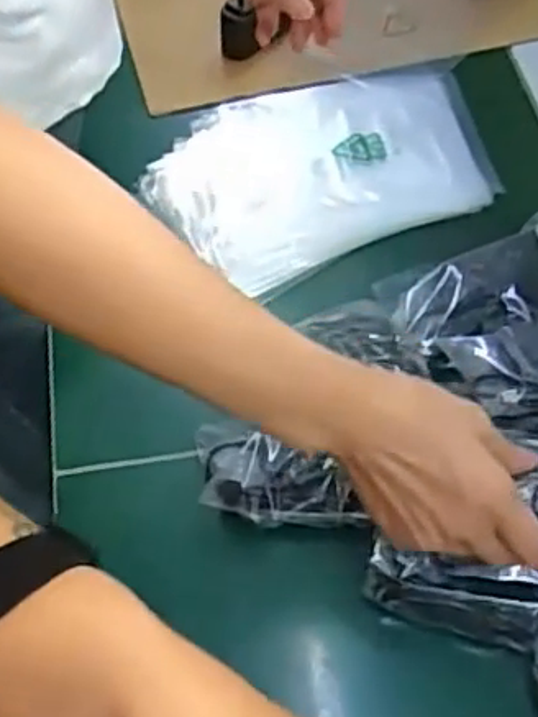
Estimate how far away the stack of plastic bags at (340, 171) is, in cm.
73.0
